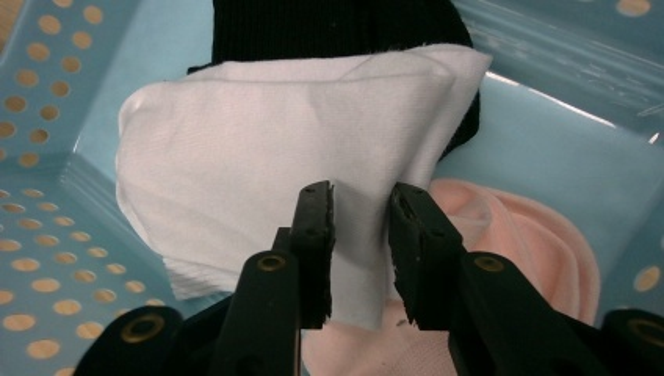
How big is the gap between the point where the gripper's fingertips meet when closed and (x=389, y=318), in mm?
49

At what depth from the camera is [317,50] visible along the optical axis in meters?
0.14

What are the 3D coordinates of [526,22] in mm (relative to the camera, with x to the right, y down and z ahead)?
(77, -65, 134)

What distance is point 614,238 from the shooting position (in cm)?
12.4

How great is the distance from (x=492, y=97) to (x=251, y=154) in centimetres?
9.9

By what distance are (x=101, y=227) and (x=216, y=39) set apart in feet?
0.41

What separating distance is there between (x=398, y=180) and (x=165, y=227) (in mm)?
107

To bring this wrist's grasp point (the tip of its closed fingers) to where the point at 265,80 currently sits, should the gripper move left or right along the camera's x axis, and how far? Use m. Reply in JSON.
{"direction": "left", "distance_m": 0.031}

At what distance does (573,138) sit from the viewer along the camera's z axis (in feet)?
0.42

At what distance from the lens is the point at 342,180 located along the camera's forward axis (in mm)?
98

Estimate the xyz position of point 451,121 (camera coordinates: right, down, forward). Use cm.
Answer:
(3.3, -1.8, 9.3)

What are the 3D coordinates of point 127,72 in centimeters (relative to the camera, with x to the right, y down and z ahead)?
(-12.0, -6.8, 19.9)

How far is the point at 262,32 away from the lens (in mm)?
153

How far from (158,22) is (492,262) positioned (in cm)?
21.2

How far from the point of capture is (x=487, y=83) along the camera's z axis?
0.456ft

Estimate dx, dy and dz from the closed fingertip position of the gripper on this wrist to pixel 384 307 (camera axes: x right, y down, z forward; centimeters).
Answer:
(1.0, 3.6, 0.8)

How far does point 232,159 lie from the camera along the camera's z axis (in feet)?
0.38

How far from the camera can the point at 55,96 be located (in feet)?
0.61

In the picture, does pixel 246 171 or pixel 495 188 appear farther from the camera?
pixel 495 188

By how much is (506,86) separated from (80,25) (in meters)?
0.21

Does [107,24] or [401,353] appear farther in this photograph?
[107,24]

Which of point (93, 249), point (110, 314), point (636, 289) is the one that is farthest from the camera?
point (93, 249)

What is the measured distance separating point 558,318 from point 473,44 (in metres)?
0.12

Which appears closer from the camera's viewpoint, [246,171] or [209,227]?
[246,171]

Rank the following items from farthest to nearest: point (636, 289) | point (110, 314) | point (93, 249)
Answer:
1. point (93, 249)
2. point (110, 314)
3. point (636, 289)

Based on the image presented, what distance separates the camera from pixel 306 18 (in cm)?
14.6

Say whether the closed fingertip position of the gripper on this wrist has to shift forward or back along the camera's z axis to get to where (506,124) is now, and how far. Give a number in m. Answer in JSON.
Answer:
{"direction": "forward", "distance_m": 0.024}
